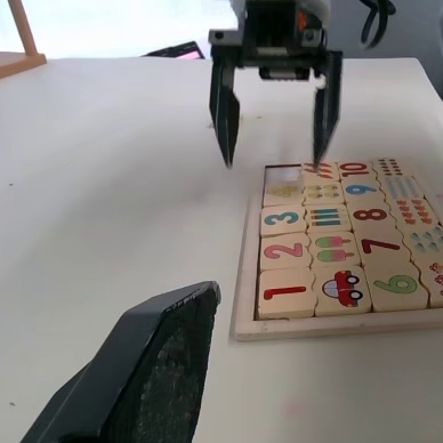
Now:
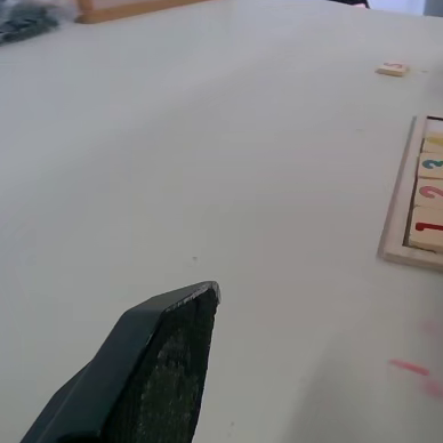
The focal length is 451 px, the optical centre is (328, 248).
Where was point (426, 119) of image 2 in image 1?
[264, 169]
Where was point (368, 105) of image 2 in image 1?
[203, 166]
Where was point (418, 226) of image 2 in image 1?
[266, 294]
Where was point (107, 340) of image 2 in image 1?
on the gripper
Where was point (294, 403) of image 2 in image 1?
out of view
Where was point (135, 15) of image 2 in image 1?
out of view
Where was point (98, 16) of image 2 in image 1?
out of view
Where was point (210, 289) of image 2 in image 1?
on the gripper
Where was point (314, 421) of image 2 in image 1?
out of view
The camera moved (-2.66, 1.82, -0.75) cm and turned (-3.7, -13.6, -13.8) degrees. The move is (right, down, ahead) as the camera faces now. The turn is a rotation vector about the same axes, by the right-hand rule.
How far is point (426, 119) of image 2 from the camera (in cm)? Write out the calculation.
Match in image 1: (264, 169)
Lens distortion: small
With the camera's turn undone = (264, 169) rotated by (3.7, 13.6, 13.8) degrees = (395, 139)
Parallax in x = 395 - 426 = -31 px
Pixels from centre = 395 - 328 = 67 px
Depth = (focal length · move right - pixels from centre · move ahead) / parallax = (451 · (-2.66) - 67 · (-0.75)) / (-31) = (-1199.66 - (-50.25)) / (-31) = -1149.41 / (-31) = 37.1 cm
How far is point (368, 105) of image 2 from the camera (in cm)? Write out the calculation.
Match in image 1: (203, 166)
Lens distortion: small
With the camera's turn undone = (203, 166) rotated by (3.7, 13.6, 13.8) degrees = (337, 124)
Parallax in x = 337 - 368 = -31 px
Pixels from centre = 337 - 328 = 9 px
Depth = (focal length · move right - pixels from centre · move ahead) / parallax = (451 · (-2.66) - 9 · (-0.75)) / (-31) = (-1199.66 - (-6.75)) / (-31) = -1192.91 / (-31) = 38.5 cm
